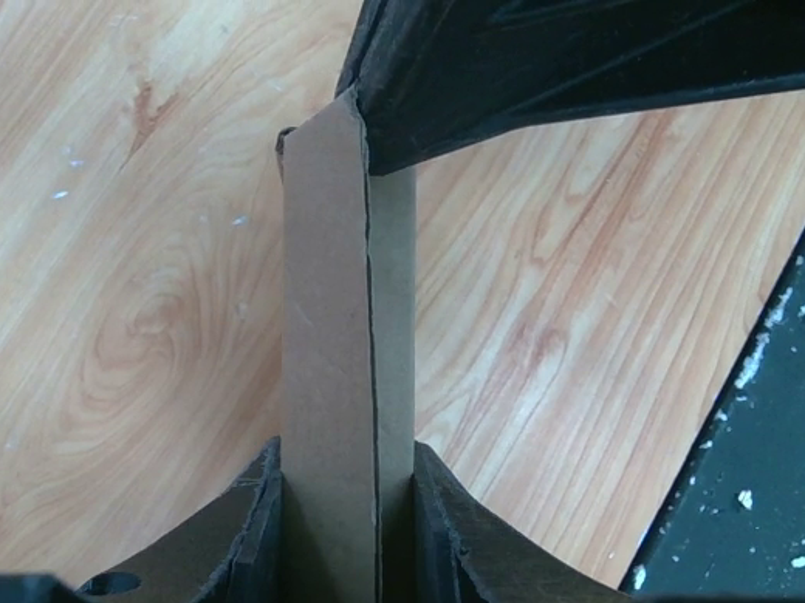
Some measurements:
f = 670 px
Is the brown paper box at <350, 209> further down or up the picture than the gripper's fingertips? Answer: up
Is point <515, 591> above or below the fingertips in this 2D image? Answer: below
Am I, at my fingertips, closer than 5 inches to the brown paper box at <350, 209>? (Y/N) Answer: Y
